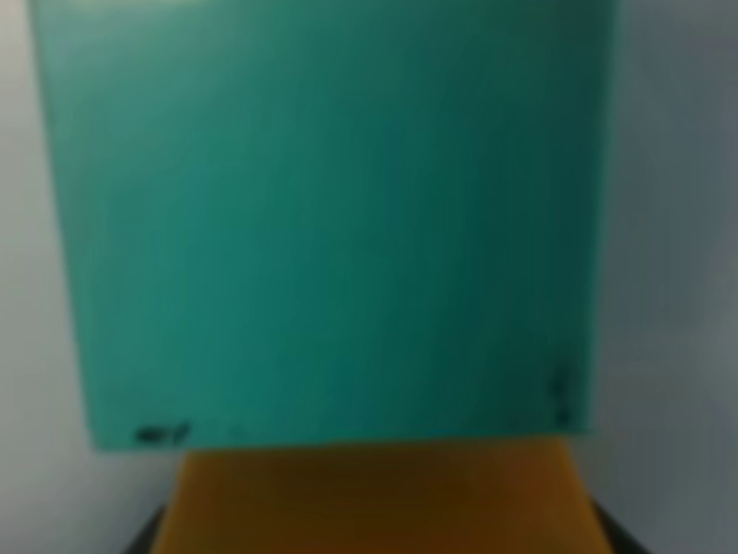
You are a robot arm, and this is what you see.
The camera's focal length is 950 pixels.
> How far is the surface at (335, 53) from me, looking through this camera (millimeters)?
80 mm
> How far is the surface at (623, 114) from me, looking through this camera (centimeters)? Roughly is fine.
12 cm
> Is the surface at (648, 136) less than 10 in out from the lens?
yes
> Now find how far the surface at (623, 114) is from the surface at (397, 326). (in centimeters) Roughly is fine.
5 cm
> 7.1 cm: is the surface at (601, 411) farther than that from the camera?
yes
